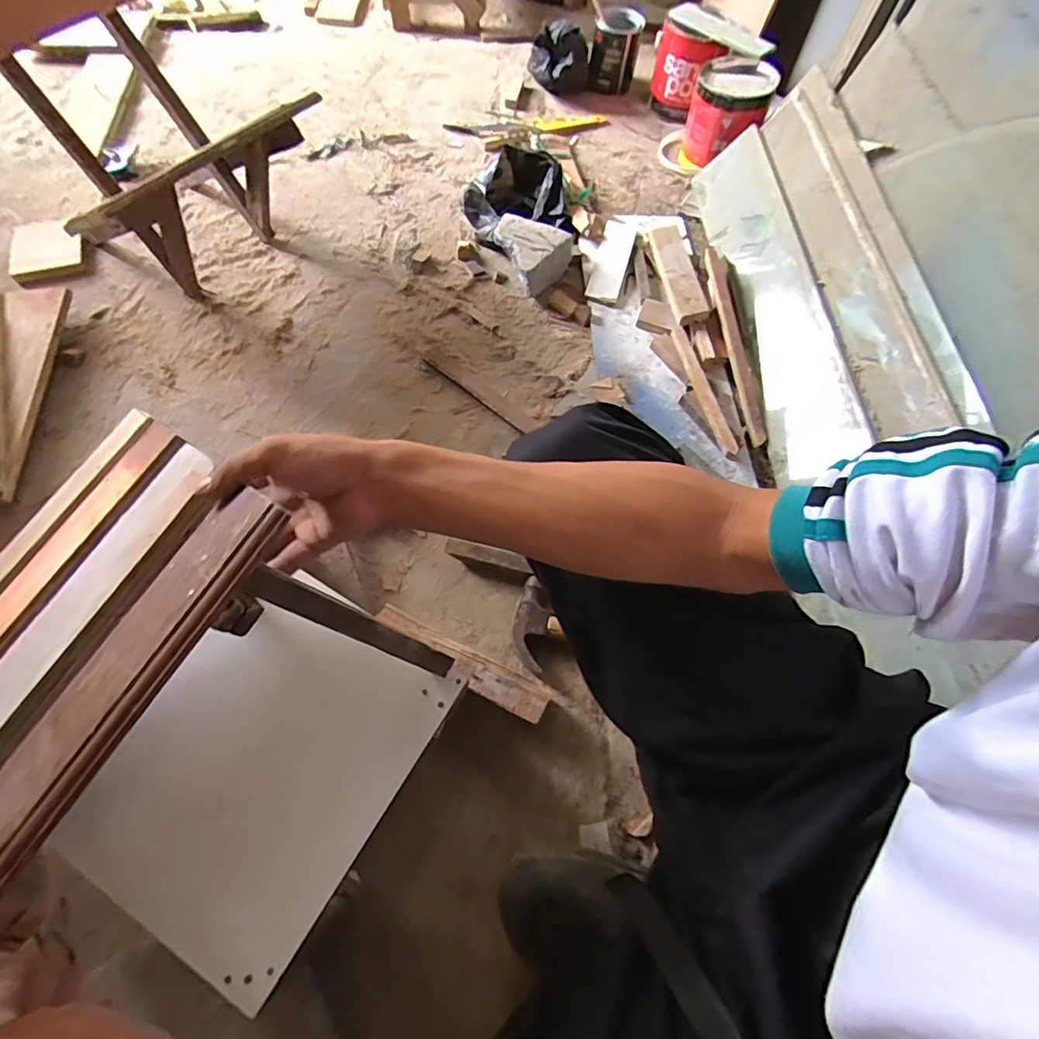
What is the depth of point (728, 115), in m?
1.08
